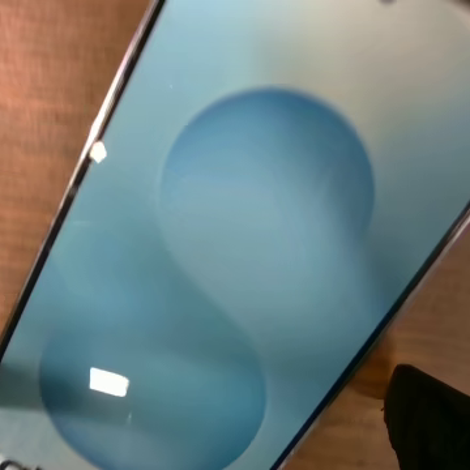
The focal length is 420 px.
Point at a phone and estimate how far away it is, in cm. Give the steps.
Position in the image: (313, 128)
Edges: (77, 168), (392, 318)
Size in the image = √((392 − 77)² + (318 − 168)²) = 349 px
True size ≈ 7.8 cm
Depth = focal length × true size ÷ size in the image = 420 × 7.8 ÷ 349 = 9.4 cm
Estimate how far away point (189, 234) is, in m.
0.093
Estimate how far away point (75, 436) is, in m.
0.109
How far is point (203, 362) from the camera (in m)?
0.101
